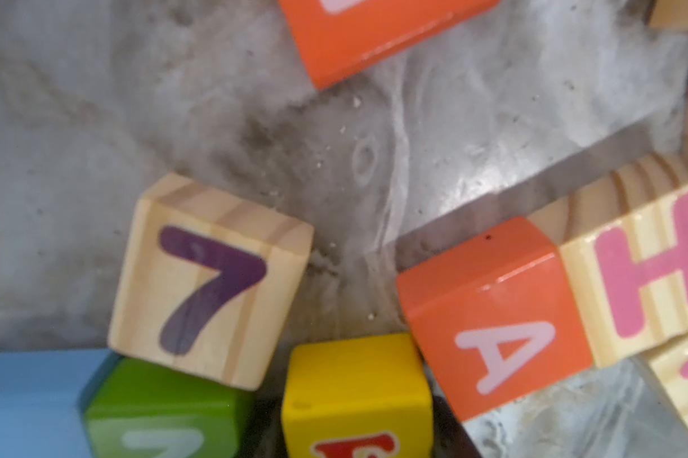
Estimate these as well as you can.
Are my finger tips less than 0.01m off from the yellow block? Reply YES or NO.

NO

